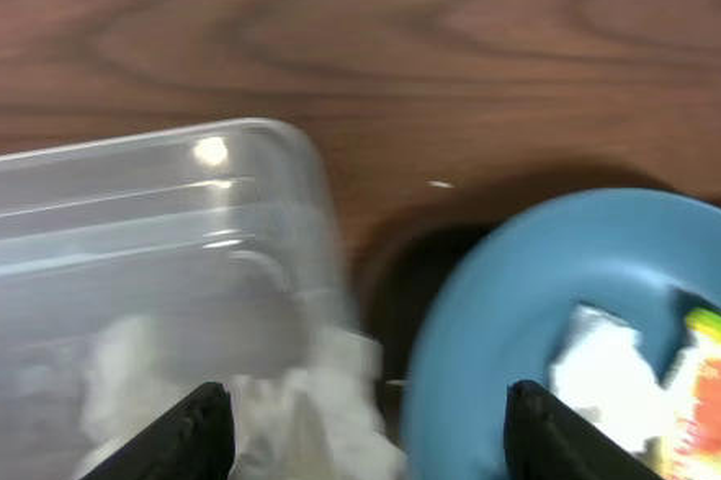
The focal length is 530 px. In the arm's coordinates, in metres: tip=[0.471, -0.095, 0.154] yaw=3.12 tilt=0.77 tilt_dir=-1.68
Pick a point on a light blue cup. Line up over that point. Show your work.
Light blue cup: pixel (615, 250)
Where the gripper would land: (330, 399)
Gap right in the picture ≈ 0.134 m
Gap up in the picture ≈ 0.068 m
Picture right, in the arm's axes = (cos(yaw), sin(yaw)) = (cos(3.12), sin(3.12)) = (-1.000, 0.022)
Picture up, in the arm's axes = (-sin(yaw), cos(yaw)) = (-0.022, -1.000)
Move = gap right × picture right + gap up × picture up = 0.134 × (-1.000, 0.022) + 0.068 × (-0.022, -1.000) = (-0.135, -0.065) m
New position = tip + move = (0.471, -0.095) + (-0.135, -0.065) = (0.336, -0.160) m
Length of the move = √((-0.135)² + (-0.065)²) = 0.150 m
Lined up before the move (within 0.02 m)? 0.150 ≥ 0.02, so no
